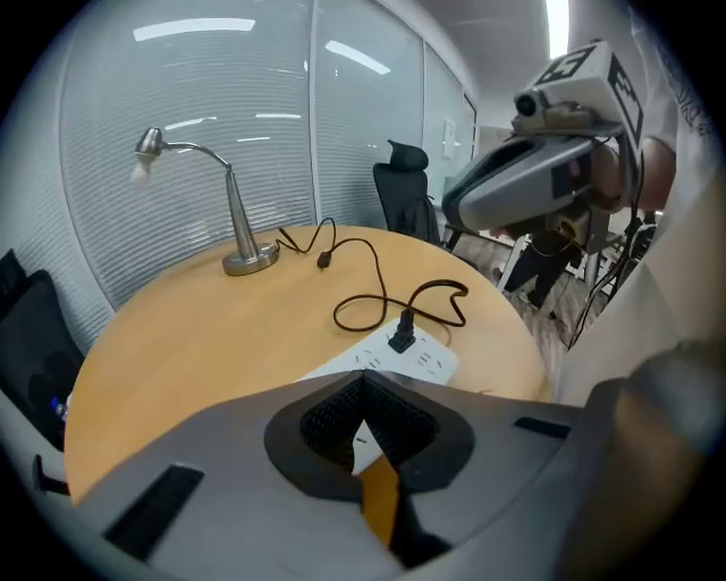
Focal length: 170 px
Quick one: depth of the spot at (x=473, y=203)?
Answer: ~7.6 centimeters
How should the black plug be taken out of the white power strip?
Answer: Grip the plug body, not the cord.
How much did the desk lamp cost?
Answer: The photo can't tell us the lamp's price.
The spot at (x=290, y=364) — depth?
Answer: ~18.2 centimeters
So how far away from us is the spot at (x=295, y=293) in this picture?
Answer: ~30.1 centimeters
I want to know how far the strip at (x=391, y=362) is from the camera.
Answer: ~15.4 centimeters
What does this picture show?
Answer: A fisheye view from a gripper shows a round wooden table in an office with a metal lamp, a black cord and a white power strip on it, while a second handheld gripper is held up on the right.
